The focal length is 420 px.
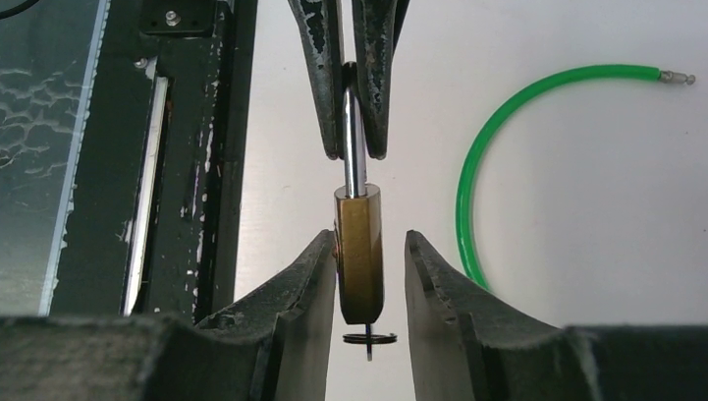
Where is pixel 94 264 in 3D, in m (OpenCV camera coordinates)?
(-0.217, 0.054, 0.365)

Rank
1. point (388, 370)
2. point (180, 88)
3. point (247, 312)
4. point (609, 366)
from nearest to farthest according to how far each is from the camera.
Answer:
point (609, 366), point (247, 312), point (388, 370), point (180, 88)

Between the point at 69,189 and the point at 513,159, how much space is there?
395 millimetres

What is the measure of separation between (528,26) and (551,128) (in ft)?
0.366

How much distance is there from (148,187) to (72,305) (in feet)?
0.367

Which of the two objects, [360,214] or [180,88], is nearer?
[360,214]

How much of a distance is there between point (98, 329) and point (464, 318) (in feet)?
0.190

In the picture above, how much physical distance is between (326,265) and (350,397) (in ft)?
0.840

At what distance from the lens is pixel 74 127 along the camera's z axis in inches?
15.68

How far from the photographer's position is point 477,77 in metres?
0.397

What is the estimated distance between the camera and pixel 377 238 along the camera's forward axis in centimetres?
10.3

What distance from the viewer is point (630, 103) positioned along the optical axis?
383 mm

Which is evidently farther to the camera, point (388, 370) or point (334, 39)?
point (388, 370)

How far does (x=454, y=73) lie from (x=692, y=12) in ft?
0.843

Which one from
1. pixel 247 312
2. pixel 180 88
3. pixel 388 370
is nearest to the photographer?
pixel 247 312

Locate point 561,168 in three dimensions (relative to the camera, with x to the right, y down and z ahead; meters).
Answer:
(0.187, -0.029, 0.370)

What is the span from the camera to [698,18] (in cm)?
40.2

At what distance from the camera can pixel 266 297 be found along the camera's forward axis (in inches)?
3.55

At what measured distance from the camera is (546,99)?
1.271 ft

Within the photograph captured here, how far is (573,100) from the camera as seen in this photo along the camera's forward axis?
386 mm

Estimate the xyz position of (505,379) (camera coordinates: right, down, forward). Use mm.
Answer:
(17, 20, 47)

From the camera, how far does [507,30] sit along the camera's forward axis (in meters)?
0.408

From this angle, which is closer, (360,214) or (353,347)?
(360,214)
